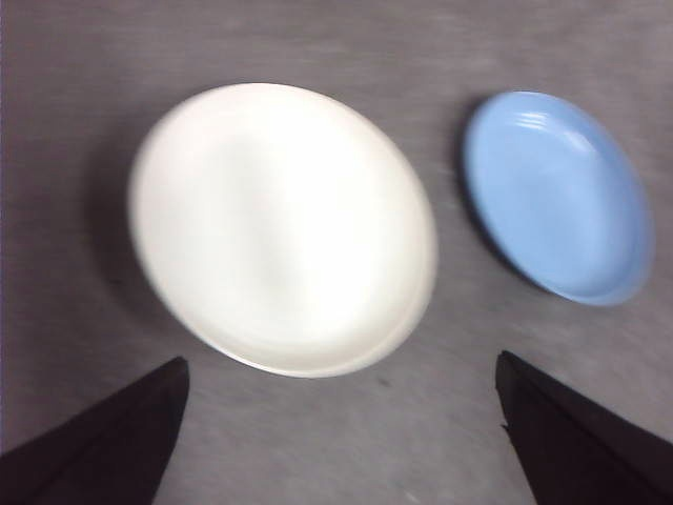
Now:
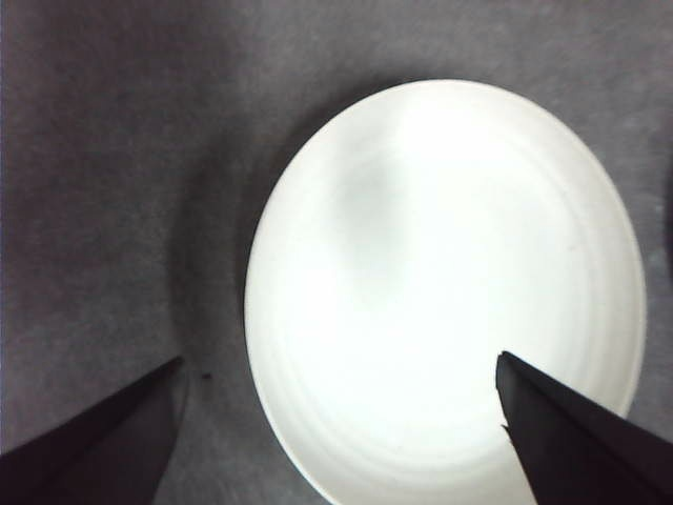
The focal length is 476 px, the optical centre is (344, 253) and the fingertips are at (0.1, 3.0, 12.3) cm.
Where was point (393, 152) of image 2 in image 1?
[246, 133]
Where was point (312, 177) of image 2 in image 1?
[186, 140]
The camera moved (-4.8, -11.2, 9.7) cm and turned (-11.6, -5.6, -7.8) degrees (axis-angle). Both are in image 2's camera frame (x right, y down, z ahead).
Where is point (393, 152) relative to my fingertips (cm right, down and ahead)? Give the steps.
Match in image 1: (246, 133)
Lens distortion: small
Without the rotation = (246, 133) rotated by (11.6, 5.6, 7.8) degrees = (313, 16)
Disparity in y = 16 - 152 = -136 px
Pixels from centre = 16 - 253 = -237 px
Depth = (focal length · move down - pixels from centre · move ahead) / disparity = (476 · (-11.2) - (-237) · 9.7) / (-136) = (-5331.2 - (-2298.9)) / (-136) = -3032.3 / (-136) = 22.3 cm
Right of the camera = (x - centre x) · depth / focal length = (393 - 344) · 22.3 / 476 = 2.3 cm
Down from the camera = (y - centre y) · depth / focal length = (152 - 253) · 22.3 / 476 = -4.7 cm
Offset = (right, down, depth) - fingertips = (2.3, -4.7, 22.3) - (0.1, 3.0, 12.3) = (2.2, -7.7, 10.0) cm
If I closed now, would that point be between the fingertips? no
